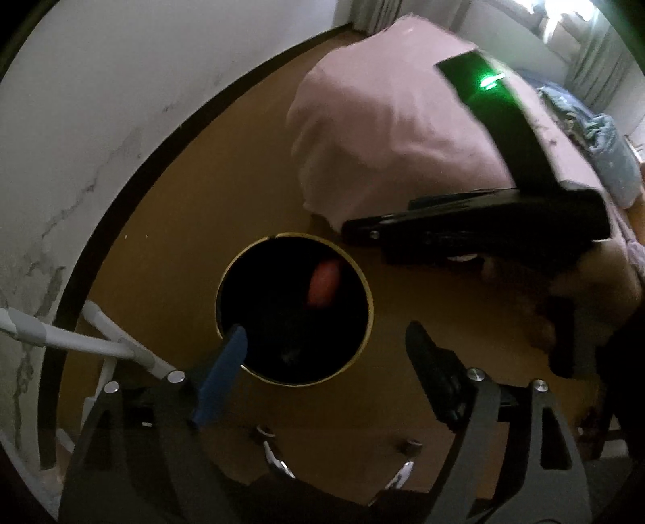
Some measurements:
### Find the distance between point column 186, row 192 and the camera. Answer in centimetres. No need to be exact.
65cm.

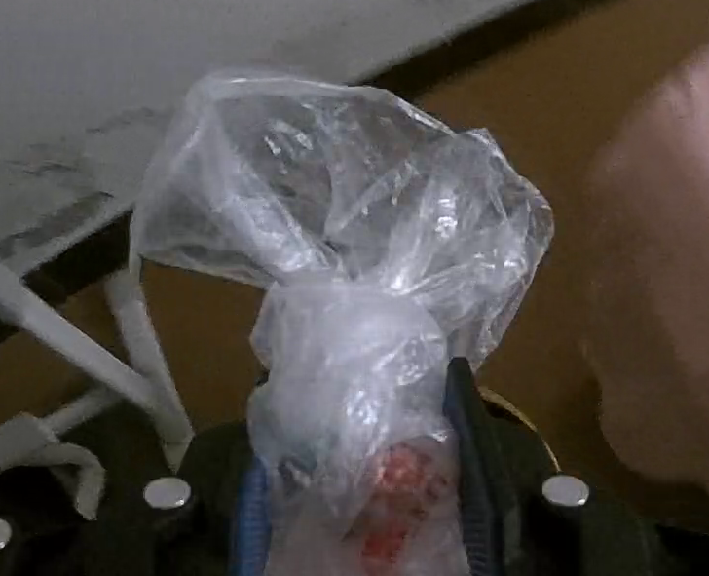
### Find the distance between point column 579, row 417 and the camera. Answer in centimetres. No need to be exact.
68cm.

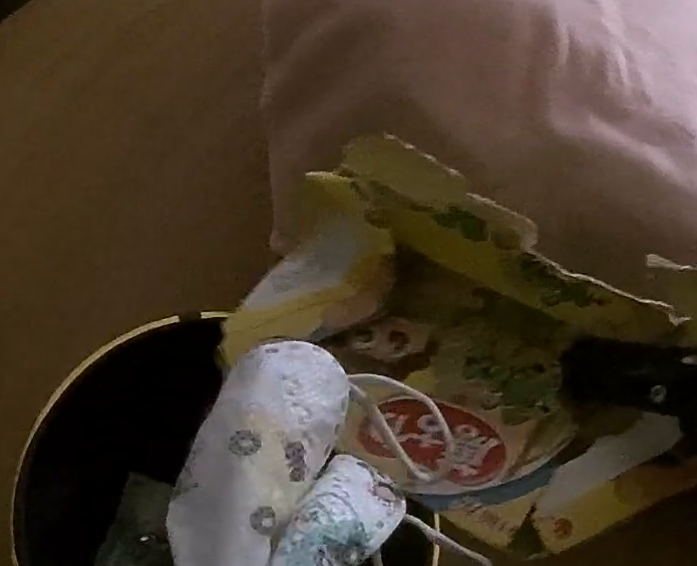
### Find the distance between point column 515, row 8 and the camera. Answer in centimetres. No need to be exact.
32cm.

